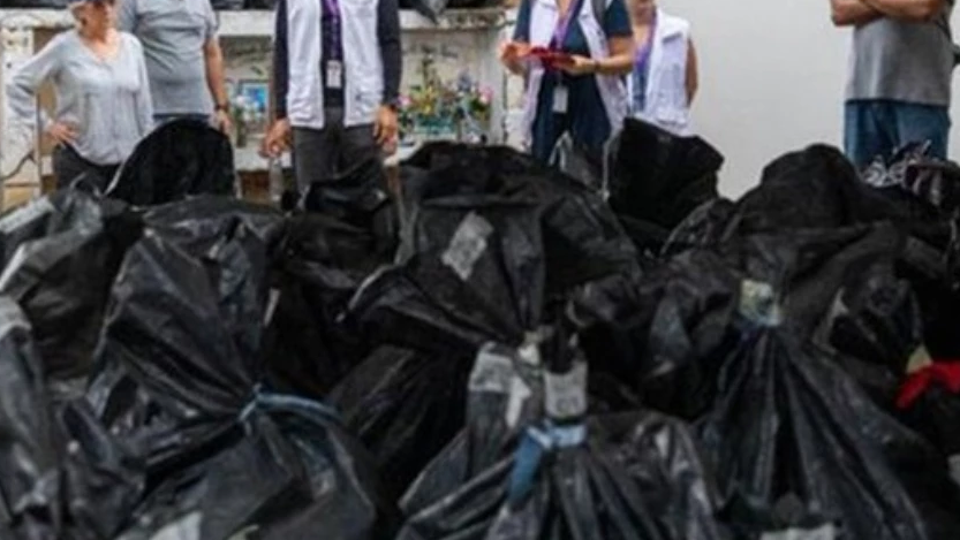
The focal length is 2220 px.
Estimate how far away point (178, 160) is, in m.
4.20
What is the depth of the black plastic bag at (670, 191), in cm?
425.4
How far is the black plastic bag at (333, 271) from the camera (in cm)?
348.4
